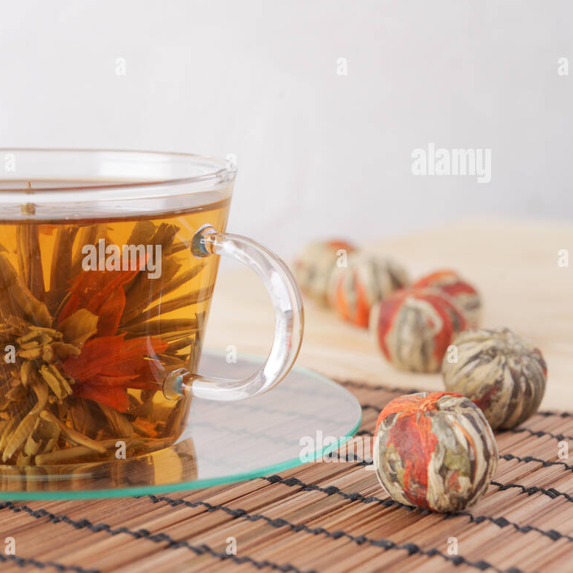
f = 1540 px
Prompt: I'm wondering whether the blooming tea ball near (434, 451) is less wide than 0.057 m.
[A] No
[B] Yes
Response: [B]

Prompt: Guess how far the blooming tea ball near (434, 451) is from the lens.
[A] 0.362 m
[B] 0.544 m
Response: [A]

Prompt: Hey, how wide's the glass cup handle near (282, 321)?
[A] 0.085 m
[B] 0.054 m
[C] 0.034 m
Response: [C]

Prompt: Find the distance between the blooming tea ball near (434, 451) and the glass cup handle near (282, 321).
[A] 0.093 m
[B] 0.174 m
[C] 0.325 m
[D] 0.049 m
Response: [D]

